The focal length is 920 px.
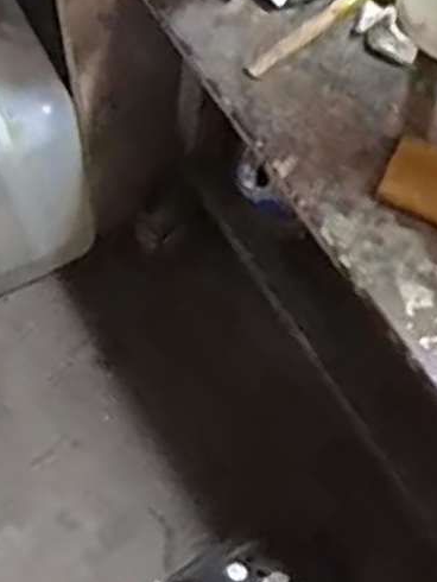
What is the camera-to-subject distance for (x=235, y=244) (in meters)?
0.880

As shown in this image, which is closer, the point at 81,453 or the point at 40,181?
the point at 40,181

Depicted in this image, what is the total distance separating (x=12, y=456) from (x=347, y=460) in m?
0.323

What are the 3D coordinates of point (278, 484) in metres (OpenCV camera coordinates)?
(0.055, 0.177, 0.870)

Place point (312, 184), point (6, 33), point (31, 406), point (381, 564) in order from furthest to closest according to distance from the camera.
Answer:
point (31, 406)
point (381, 564)
point (6, 33)
point (312, 184)

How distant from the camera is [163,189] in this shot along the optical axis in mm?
930

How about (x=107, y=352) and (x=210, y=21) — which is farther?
(x=107, y=352)

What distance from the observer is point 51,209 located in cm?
84.9

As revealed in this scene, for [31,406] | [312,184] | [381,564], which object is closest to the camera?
[312,184]

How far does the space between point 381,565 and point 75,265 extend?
0.415 metres

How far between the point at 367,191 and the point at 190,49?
0.514ft

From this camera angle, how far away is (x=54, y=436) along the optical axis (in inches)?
36.04

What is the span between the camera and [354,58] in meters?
0.632

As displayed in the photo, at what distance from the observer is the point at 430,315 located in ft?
1.889

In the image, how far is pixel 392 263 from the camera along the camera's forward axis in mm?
589

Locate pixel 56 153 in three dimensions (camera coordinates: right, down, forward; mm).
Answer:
(-139, -118, 779)

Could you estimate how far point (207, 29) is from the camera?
2.092 feet

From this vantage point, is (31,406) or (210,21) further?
(31,406)

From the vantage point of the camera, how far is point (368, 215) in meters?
0.599

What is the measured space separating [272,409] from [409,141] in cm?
36.0

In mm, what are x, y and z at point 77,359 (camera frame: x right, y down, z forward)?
(-144, 70, 945)

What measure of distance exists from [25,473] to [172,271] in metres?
0.247

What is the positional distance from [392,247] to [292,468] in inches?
13.44
